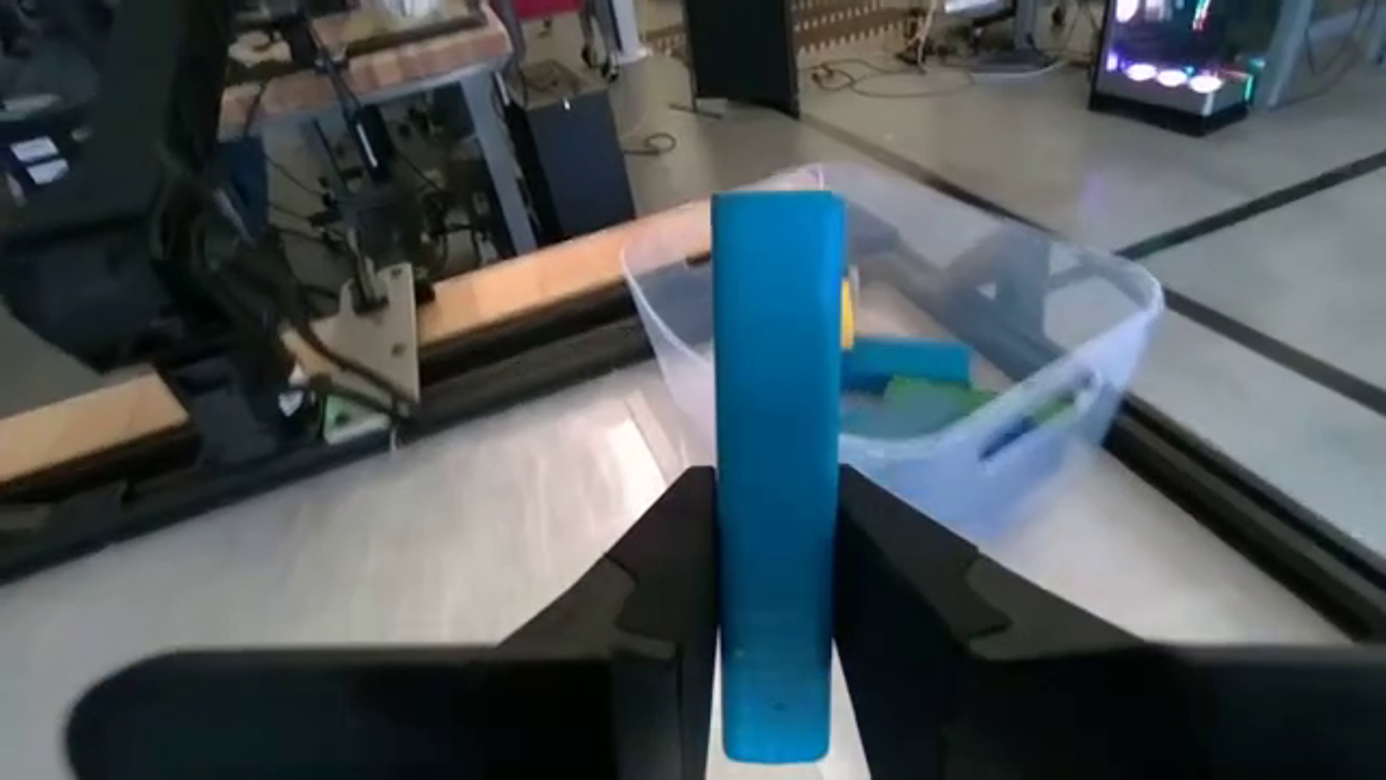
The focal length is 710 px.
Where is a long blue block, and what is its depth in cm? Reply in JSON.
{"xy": [776, 228], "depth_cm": 8.0}
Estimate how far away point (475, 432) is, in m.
0.376
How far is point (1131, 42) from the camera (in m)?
2.455
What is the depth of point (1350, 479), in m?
1.190
